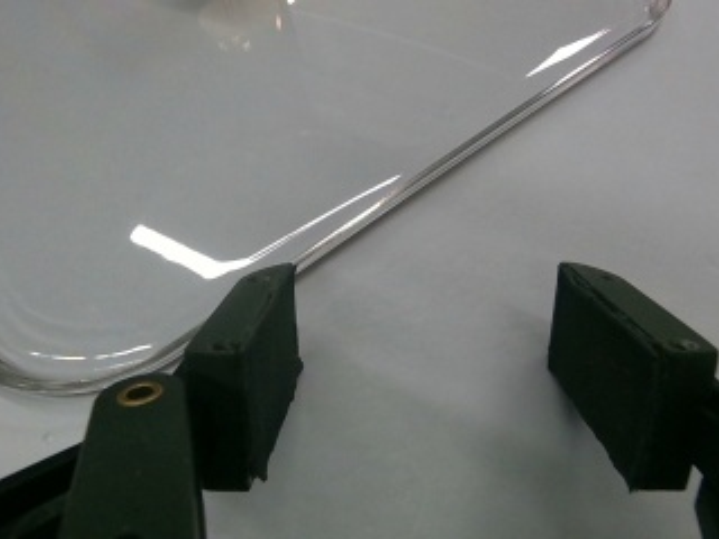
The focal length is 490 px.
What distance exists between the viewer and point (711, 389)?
6.7cm

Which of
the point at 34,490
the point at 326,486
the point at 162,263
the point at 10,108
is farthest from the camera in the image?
the point at 10,108

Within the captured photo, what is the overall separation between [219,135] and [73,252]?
2.37 inches

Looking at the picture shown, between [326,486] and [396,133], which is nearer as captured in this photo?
[326,486]

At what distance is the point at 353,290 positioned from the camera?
0.480ft

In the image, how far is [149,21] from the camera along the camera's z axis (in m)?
0.20

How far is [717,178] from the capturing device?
155 mm

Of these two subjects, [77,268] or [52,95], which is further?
[52,95]

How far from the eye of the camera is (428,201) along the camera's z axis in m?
0.16

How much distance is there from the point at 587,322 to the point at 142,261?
0.13 meters

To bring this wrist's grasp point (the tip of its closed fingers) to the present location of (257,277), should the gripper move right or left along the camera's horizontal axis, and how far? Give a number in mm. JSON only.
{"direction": "left", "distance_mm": 35}

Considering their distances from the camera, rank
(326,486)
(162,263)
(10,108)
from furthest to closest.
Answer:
(10,108) → (162,263) → (326,486)

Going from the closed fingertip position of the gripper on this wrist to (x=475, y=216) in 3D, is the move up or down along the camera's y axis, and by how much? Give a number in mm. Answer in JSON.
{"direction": "up", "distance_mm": 25}

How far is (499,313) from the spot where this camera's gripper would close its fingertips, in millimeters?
30

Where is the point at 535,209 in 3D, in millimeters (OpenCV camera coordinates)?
(57, -19, 154)

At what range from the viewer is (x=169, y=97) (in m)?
0.18

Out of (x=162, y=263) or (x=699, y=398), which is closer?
(x=699, y=398)

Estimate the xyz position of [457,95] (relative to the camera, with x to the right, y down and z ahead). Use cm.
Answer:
(3.5, -6.3, 17.4)

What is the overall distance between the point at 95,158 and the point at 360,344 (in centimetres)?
11.7

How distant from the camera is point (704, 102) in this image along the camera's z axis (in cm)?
17.0

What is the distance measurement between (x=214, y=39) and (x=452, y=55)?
0.09 metres

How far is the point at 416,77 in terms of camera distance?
179 millimetres

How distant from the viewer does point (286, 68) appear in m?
0.18

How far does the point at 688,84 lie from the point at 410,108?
0.345 feet

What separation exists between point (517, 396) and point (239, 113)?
13.3 cm

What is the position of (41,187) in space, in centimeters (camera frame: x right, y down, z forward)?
(-10.7, -2.8, 16.9)

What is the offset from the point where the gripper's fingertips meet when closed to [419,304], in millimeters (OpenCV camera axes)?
(3, 2, 31)
